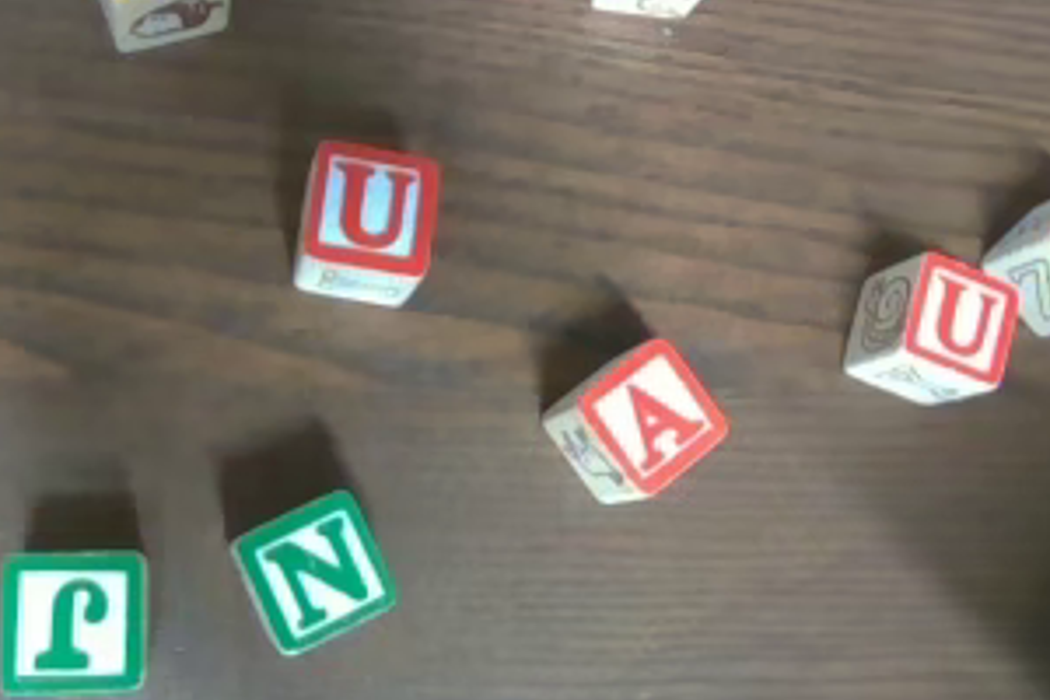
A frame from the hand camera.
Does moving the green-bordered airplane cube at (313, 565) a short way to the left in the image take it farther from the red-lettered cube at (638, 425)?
yes
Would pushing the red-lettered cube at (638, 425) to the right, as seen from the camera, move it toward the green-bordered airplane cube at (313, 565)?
no
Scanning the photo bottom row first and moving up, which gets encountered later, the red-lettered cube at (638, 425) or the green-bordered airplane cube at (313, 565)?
the red-lettered cube
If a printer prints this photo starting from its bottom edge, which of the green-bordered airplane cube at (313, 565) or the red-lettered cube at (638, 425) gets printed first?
the green-bordered airplane cube
